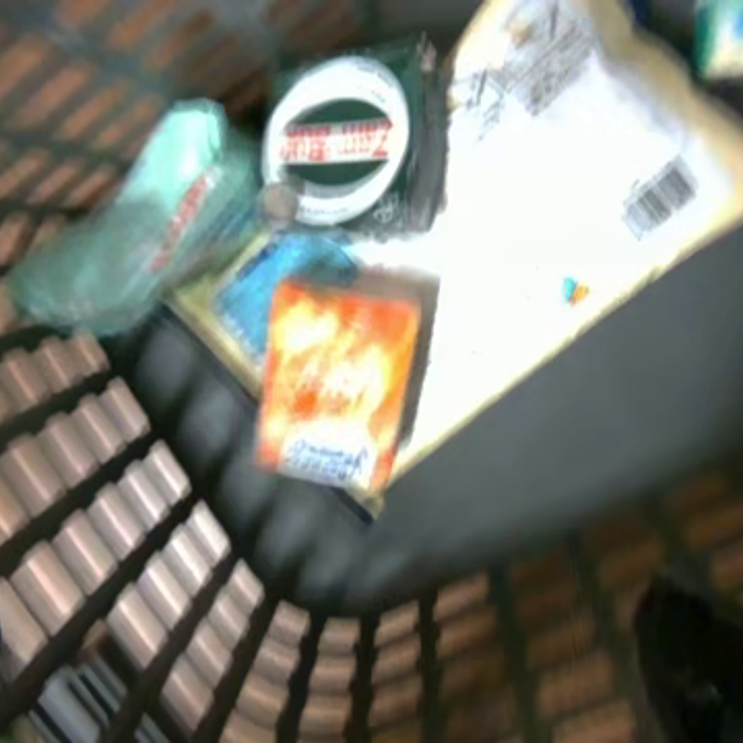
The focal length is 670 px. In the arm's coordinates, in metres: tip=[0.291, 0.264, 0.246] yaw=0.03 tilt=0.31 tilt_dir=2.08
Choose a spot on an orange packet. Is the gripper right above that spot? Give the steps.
Orange packet: at (337, 382)
Going straight down, the gripper lands at: (370, 387)
Error right in the image ≈ -0.012 m
Error up in the image ≈ 0.001 m
Image right, in the arm's axes = (cos(yaw), sin(yaw)) = (cos(0.03), sin(0.03)) = (1.000, 0.030)
Image up, in the arm's axes = (-sin(yaw), cos(yaw)) = (-0.030, 1.000)
Move = error right × image right + error up × image up = -0.012 × (1.000, 0.030) + 0.001 × (-0.030, 1.000) = (-0.012, 0.001) m
New position = tip + move = (0.291, 0.264) + (-0.012, 0.001) = (0.279, 0.265) m
Distance to move = √((-0.012)² + 0.001²) = 0.012 m
Lined up (within 0.02 m)? 0.012 < 0.02, so yes
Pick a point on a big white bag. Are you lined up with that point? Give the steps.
Big white bag: at (576, 228)
Going straight down, the gripper lands at: (370, 387)
Error right in the image ≈ 0.073 m
Error up in the image ≈ 0.059 m
Image right, in the arm's axes = (cos(yaw), sin(yaw)) = (cos(0.03), sin(0.03)) = (1.000, 0.030)
Image up, in the arm's axes = (-sin(yaw), cos(yaw)) = (-0.030, 1.000)
Move = error right × image right + error up × image up = 0.073 × (1.000, 0.030) + 0.059 × (-0.030, 1.000) = (0.071, 0.061) m
New position = tip + move = (0.291, 0.264) + (0.071, 0.061) = (0.362, 0.325) m
Distance to move = √(0.071² + 0.061²) = 0.094 m
Lined up (within 0.02 m)? 0.094 ≥ 0.02, so no
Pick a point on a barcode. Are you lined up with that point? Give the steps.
Barcode: at (661, 197)
Going straight down, the gripper lands at: (370, 387)
Error right in the image ≈ 0.100 m
Error up in the image ≈ 0.069 m
Image right, in the arm's axes = (cos(yaw), sin(yaw)) = (cos(0.03), sin(0.03)) = (1.000, 0.030)
Image up, in the arm's axes = (-sin(yaw), cos(yaw)) = (-0.030, 1.000)
Move = error right × image right + error up × image up = 0.100 × (1.000, 0.030) + 0.069 × (-0.030, 1.000) = (0.098, 0.072) m
New position = tip + move = (0.291, 0.264) + (0.098, 0.072) = (0.389, 0.336) m
Distance to move = √(0.098² + 0.072²) = 0.122 m
Lined up (within 0.02 m)? 0.122 ≥ 0.02, so no
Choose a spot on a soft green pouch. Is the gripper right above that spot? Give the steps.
Soft green pouch: at (131, 217)
Going straight down, the gripper lands at: (370, 387)
Error right in the image ≈ -0.093 m
Error up in the image ≈ 0.061 m
Image right, in the arm's axes = (cos(yaw), sin(yaw)) = (cos(0.03), sin(0.03)) = (1.000, 0.030)
Image up, in the arm's axes = (-sin(yaw), cos(yaw)) = (-0.030, 1.000)
Move = error right × image right + error up × image up = -0.093 × (1.000, 0.030) + 0.061 × (-0.030, 1.000) = (-0.095, 0.058) m
New position = tip + move = (0.291, 0.264) + (-0.095, 0.058) = (0.196, 0.322) m
Distance to move = √((-0.095)² + 0.058²) = 0.111 m
Lined up (within 0.02 m)? 0.111 ≥ 0.02, so no
